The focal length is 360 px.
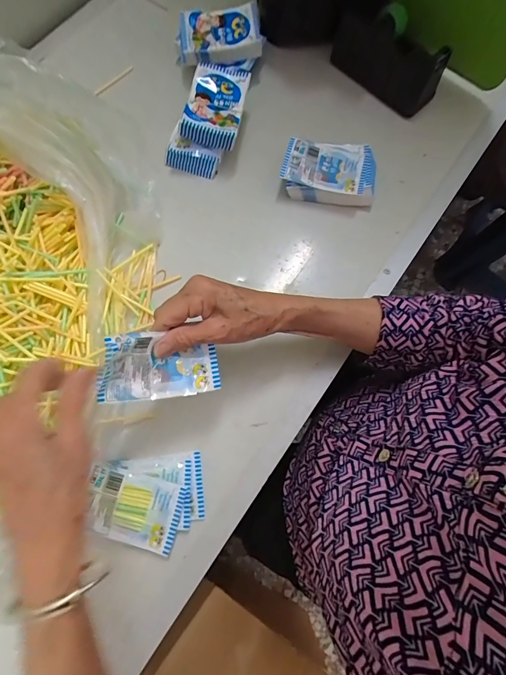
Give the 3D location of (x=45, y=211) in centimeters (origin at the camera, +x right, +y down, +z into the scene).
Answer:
(-24.5, -15.0, 42.2)

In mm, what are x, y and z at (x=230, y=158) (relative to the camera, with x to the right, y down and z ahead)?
(-30, -233, 464)

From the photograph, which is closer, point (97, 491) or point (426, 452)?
point (426, 452)

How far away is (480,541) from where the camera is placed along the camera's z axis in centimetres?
18.5

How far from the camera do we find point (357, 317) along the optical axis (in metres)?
0.34

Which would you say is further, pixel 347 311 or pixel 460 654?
pixel 347 311

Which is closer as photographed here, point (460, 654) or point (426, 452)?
point (460, 654)

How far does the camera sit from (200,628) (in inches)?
17.64

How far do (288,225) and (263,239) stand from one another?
37 mm

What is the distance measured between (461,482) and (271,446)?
0.20 metres

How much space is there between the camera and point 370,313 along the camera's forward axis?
0.34 metres

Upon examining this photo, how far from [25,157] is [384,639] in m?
0.51

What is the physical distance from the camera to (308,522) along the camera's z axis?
402 mm

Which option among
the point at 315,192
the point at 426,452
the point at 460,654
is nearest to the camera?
the point at 460,654

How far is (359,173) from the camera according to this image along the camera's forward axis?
17.68 inches

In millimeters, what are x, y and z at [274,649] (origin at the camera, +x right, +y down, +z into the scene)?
(28, 396, 452)

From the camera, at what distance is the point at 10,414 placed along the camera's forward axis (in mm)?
216

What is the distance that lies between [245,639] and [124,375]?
397 millimetres

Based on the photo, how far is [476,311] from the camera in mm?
337

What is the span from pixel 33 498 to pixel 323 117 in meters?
0.68

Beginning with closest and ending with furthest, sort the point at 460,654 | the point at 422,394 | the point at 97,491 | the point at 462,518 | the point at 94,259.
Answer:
the point at 460,654
the point at 462,518
the point at 422,394
the point at 97,491
the point at 94,259

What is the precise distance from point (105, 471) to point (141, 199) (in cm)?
31.2

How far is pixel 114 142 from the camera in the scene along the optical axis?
417 mm
